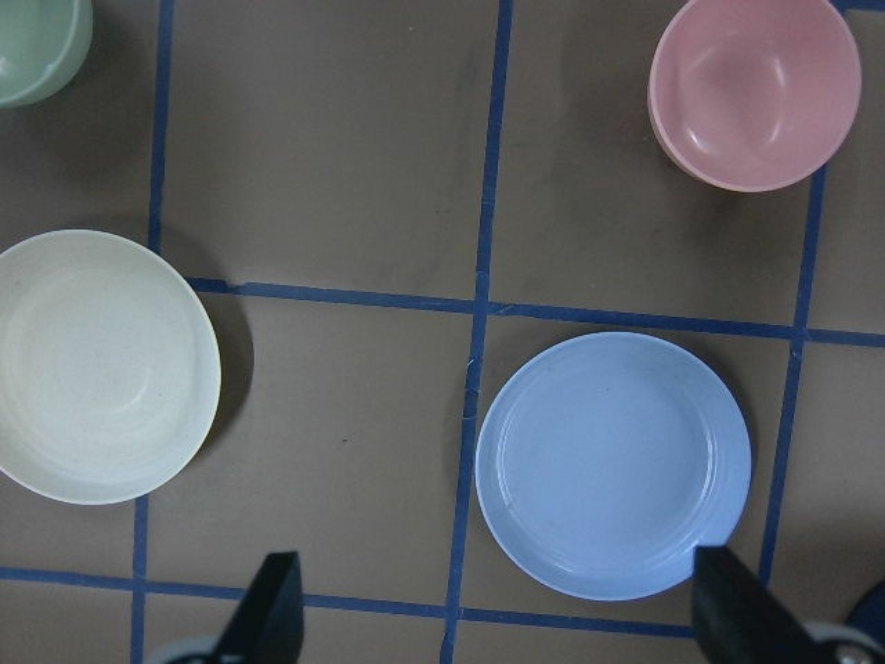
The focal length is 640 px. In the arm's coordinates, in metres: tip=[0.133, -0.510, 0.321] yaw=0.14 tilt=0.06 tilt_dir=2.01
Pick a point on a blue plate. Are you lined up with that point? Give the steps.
Blue plate: pixel (613, 450)
Spot straight below the gripper: (471, 394)
Error right in the image ≈ 0.108 m
Error up in the image ≈ -0.044 m
Image right, in the arm's axes = (cos(yaw), sin(yaw)) = (cos(0.14), sin(0.14)) = (0.990, 0.140)
Image up, in the arm's axes = (-sin(yaw), cos(yaw)) = (-0.140, 0.990)
Move = error right × image right + error up × image up = 0.108 × (0.990, 0.140) + (-0.044) × (-0.140, 0.990) = (0.113, -0.028) m
Goal = tip + move = (0.133, -0.510) + (0.113, -0.028) = (0.246, -0.538) m
Length of the move = √(0.113² + (-0.028)²) = 0.116 m
Lined up (within 0.02 m)? 0.116 ≥ 0.02, so no
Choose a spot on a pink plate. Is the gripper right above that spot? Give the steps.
Pink plate: pixel (754, 83)
Spot straight below the gripper: (471, 394)
Error right in the image ≈ 0.204 m
Error up in the image ≈ 0.223 m
Image right, in the arm's axes = (cos(yaw), sin(yaw)) = (cos(0.14), sin(0.14)) = (0.990, 0.140)
Image up, in the arm's axes = (-sin(yaw), cos(yaw)) = (-0.140, 0.990)
Move = error right × image right + error up × image up = 0.204 × (0.990, 0.140) + 0.223 × (-0.140, 0.990) = (0.171, 0.249) m
Goal = tip + move = (0.133, -0.510) + (0.171, 0.249) = (0.304, -0.261) m
Length of the move = √(0.171² + 0.249²) = 0.302 m
Lined up (within 0.02 m)? 0.302 ≥ 0.02, so no
